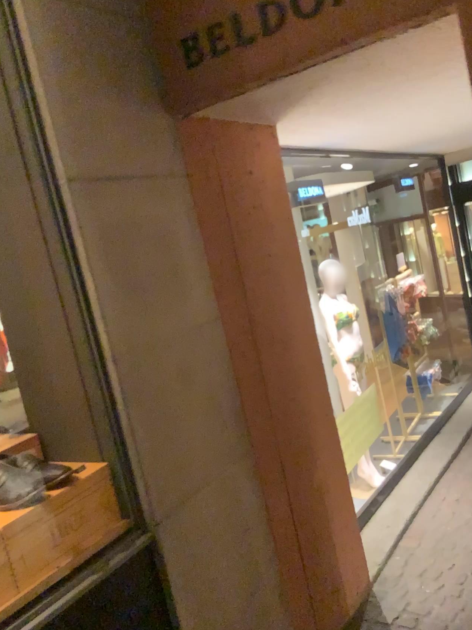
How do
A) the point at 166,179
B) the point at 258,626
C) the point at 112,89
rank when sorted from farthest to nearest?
1. the point at 258,626
2. the point at 166,179
3. the point at 112,89

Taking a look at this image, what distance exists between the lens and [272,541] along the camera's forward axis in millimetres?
2216

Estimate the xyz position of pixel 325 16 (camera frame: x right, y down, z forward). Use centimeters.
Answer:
(25, -84, 169)

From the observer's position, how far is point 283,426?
238 cm

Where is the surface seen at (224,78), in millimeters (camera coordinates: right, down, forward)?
(-35, -747, 1895)

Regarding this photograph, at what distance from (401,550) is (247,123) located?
7.36ft

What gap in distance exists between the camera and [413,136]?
150 inches

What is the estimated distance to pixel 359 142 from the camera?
3735 millimetres

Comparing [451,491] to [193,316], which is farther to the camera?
[451,491]

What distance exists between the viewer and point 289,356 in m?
2.47

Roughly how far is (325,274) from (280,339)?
221 centimetres

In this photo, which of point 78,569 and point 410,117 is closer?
point 78,569

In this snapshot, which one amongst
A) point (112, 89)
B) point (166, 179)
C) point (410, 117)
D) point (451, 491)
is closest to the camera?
point (112, 89)

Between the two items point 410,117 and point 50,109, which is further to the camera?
point 410,117

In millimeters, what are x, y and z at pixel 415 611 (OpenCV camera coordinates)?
(765, 1263, 2562)

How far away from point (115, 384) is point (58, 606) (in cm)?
57

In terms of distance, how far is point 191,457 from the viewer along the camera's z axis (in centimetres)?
190

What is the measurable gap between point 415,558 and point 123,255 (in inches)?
87.3

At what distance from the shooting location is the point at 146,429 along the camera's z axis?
1736 mm

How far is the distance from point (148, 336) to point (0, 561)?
70 centimetres

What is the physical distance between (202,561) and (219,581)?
0.11m

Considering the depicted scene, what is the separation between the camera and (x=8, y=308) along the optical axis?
186 centimetres

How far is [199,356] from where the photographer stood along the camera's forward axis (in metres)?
2.00
